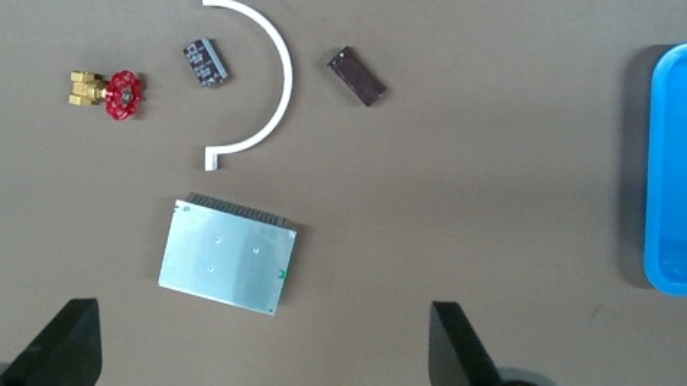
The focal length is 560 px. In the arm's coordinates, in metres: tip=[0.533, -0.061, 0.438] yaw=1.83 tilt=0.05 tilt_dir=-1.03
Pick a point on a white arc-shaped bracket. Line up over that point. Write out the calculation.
White arc-shaped bracket: pixel (213, 151)
Going straight down, the gripper lands at: (308, 136)
Offset right in the image ≈ -0.100 m
Offset up in the image ≈ -0.012 m
Image right, in the arm's axes = (cos(yaw), sin(yaw)) = (cos(1.83), sin(1.83)) = (-0.256, 0.967)
Image up, in the arm's axes = (-sin(yaw), cos(yaw)) = (-0.967, -0.256)
Move = offset right * image right + offset up * image up = -0.100 * (-0.256, 0.967) + (-0.012) * (-0.967, -0.256) = (0.037, -0.094) m
Target = tip + move = (0.533, -0.061) + (0.037, -0.094) = (0.570, -0.155) m
Distance to move = sqrt(0.037^2 + (-0.094)^2) = 0.101 m
Lined up already (within 0.02 m)? 0.101 >= 0.02, so no
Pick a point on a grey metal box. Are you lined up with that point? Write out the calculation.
Grey metal box: pixel (229, 250)
Going straight down, the gripper lands at: (308, 136)
Offset right in the image ≈ -0.085 m
Offset up in the image ≈ -0.115 m
Image right, in the arm's axes = (cos(yaw), sin(yaw)) = (cos(1.83), sin(1.83)) = (-0.256, 0.967)
Image up, in the arm's axes = (-sin(yaw), cos(yaw)) = (-0.967, -0.256)
Move = offset right * image right + offset up * image up = -0.085 * (-0.256, 0.967) + (-0.115) * (-0.967, -0.256) = (0.133, -0.053) m
Target = tip + move = (0.533, -0.061) + (0.133, -0.053) = (0.666, -0.114) m
Distance to move = sqrt(0.133^2 + (-0.053)^2) = 0.143 m
Lined up (within 0.02 m)? 0.143 >= 0.02, so no
